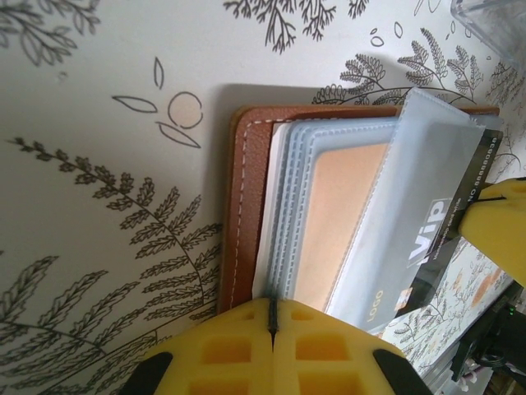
Is the tan card at <345, 222> right of the gripper or left of it? Format: JSON
Answer: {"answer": "right"}
Tell me the along-axis distance from the gripper's tips to the tan card at <345, 222>. I need it in cm. Format: JSON
Answer: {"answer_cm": 1.3}
Camera frame question: should the TCP go up or down to point at the tan card at <345, 222>? Format: JSON
Answer: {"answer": "up"}
